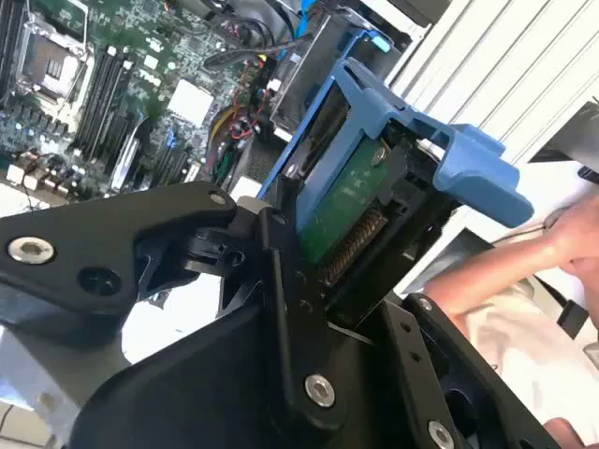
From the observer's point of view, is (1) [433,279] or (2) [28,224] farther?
(1) [433,279]

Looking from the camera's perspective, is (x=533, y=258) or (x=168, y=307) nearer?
(x=168, y=307)

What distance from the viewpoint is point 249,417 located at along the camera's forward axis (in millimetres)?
62

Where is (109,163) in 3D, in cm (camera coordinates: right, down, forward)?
(-25.5, -8.1, 49.7)

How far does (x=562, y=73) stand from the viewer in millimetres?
462

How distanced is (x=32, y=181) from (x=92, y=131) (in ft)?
0.366

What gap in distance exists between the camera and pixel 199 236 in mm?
103

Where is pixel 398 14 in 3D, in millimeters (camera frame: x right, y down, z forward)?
(79, -164, 289)

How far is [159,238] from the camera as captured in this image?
0.295 ft

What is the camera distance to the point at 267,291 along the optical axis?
0.287 ft

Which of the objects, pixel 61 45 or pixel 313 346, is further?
pixel 61 45

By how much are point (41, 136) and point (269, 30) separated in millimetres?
325

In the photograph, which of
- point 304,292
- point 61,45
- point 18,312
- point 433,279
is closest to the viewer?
point 18,312

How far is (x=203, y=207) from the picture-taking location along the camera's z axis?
0.337ft

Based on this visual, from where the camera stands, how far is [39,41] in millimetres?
427

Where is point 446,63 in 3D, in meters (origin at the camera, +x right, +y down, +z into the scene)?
(0.185, -0.199, 0.458)

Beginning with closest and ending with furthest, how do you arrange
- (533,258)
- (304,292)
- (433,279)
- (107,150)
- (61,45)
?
(304,292)
(61,45)
(107,150)
(533,258)
(433,279)

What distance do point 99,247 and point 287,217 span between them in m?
0.061

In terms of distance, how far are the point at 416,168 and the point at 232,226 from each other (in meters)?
0.055

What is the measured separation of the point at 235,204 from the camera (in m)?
0.114

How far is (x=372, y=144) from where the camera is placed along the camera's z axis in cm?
11.0
